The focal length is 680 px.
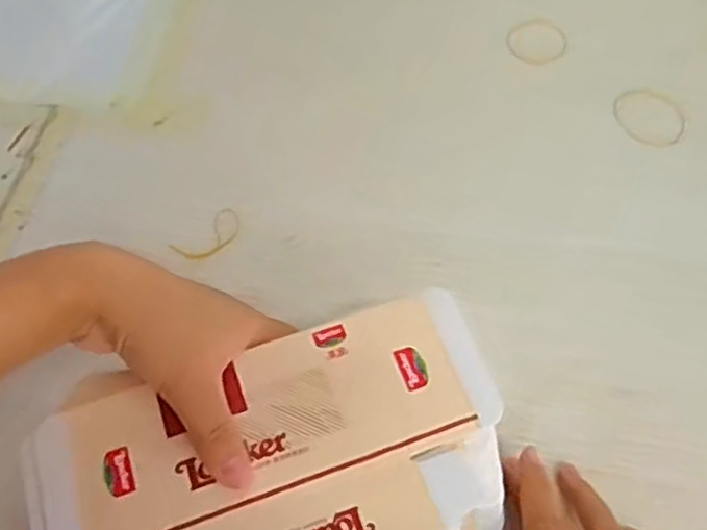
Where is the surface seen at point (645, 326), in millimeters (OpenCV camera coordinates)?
(174, 36, 420)

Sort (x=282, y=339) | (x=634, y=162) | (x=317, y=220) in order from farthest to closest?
(x=634, y=162) → (x=317, y=220) → (x=282, y=339)

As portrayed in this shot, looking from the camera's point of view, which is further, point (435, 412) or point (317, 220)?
point (317, 220)

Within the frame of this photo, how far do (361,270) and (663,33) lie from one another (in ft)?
1.03

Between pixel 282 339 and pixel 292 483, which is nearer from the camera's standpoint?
pixel 292 483

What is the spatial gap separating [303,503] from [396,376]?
0.07m

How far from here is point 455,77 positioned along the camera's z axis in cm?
51.9

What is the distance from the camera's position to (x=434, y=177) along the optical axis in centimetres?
47.3

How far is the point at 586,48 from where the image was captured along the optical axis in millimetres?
534

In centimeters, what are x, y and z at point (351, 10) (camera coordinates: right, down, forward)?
(-0.2, -20.4, 53.9)

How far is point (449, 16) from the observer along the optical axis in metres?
0.54

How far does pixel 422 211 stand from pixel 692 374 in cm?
18.5

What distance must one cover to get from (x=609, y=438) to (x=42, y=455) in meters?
0.28

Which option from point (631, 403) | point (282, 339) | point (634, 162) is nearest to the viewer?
point (282, 339)

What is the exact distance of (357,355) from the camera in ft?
1.02

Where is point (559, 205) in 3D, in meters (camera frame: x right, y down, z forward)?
(0.141, -0.041, 0.476)

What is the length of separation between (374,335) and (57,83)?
1.128ft

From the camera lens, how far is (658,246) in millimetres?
454

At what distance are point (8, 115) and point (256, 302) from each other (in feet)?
0.81

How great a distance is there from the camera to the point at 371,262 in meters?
0.43

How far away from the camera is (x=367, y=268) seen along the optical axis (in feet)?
1.41

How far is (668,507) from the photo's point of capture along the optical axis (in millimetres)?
351

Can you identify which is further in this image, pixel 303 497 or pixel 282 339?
pixel 282 339
